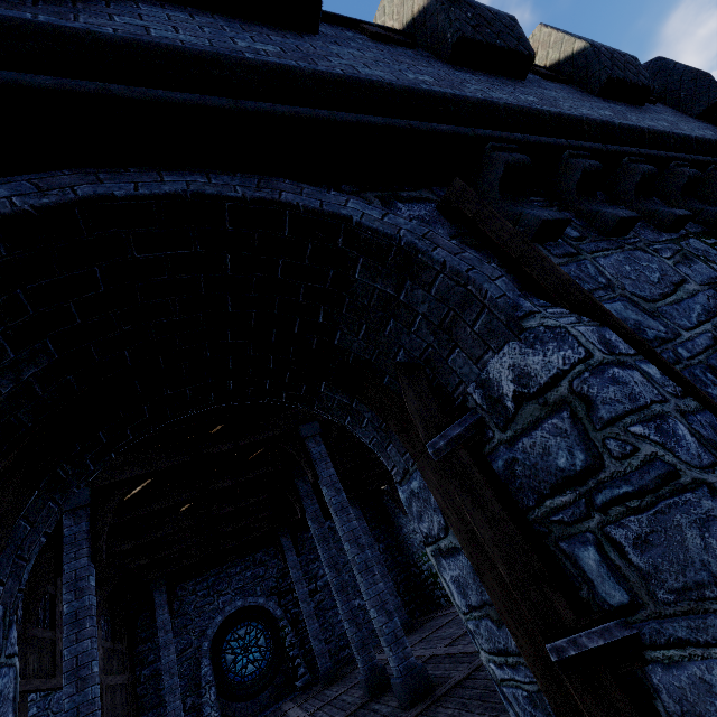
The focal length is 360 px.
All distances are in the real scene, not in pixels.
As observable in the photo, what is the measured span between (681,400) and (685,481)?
1.21 ft

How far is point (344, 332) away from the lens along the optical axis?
2.80m

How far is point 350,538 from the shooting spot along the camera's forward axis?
7.34 m

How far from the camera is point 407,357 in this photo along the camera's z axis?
2.64m

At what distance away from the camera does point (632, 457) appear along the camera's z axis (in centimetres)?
151

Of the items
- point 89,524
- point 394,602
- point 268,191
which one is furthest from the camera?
point 394,602

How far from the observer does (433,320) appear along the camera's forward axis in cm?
233

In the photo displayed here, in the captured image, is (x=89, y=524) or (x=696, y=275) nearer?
(x=696, y=275)

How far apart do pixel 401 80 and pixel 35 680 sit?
11.5 m

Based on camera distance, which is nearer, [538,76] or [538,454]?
[538,454]

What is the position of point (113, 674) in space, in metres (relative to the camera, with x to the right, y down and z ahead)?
(-7.60, 9.82, 11.12)

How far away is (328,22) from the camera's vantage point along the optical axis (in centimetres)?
409

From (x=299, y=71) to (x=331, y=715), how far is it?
11.7 metres

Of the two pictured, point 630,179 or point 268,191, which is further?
point 630,179

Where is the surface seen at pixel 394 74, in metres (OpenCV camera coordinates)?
(0.32, -2.50, 3.16)

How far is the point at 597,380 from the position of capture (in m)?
1.60

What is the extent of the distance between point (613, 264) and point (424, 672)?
7039 mm

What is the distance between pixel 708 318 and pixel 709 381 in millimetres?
835

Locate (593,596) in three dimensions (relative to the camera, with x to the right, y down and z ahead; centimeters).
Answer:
(117, 119, 179)

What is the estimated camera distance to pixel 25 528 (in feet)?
7.54

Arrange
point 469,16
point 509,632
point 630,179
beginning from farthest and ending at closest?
point 469,16 → point 630,179 → point 509,632

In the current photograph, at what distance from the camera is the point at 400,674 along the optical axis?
6.15 meters

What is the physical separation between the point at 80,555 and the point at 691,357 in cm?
857
